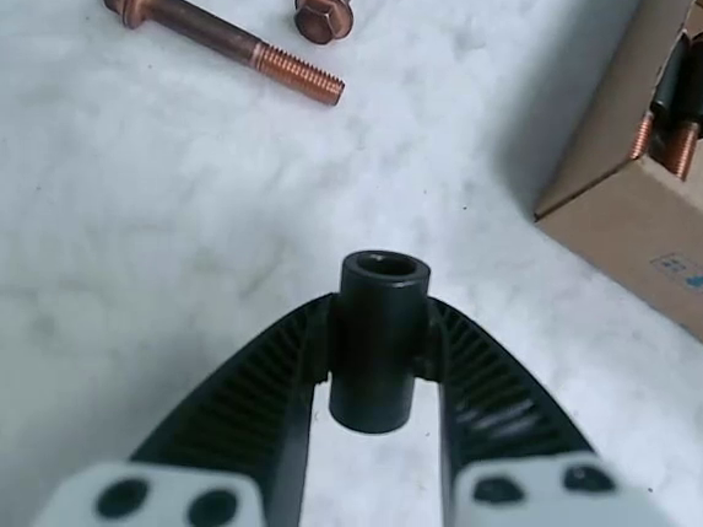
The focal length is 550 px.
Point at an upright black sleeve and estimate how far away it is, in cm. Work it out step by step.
Location: (382, 335)
Opposite edges: (366, 433), (391, 252)
Size in pixels = √((391 - 366)² + (433 - 252)²) = 183 px
Physical size ≈ 4.1 cm
Distance = focal length × physical size / size in pixels = 550 × 4.1 / 183 = 12.3 cm
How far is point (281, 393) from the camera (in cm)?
9.5
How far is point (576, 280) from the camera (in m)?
0.18
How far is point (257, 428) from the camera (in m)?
0.09
